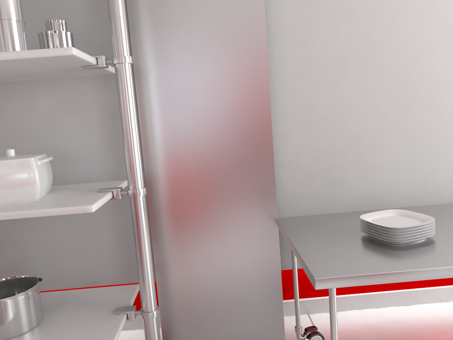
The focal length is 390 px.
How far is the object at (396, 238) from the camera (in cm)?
148.4
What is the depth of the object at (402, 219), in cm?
147.7
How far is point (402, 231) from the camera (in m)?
1.468
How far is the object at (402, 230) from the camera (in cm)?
148.0
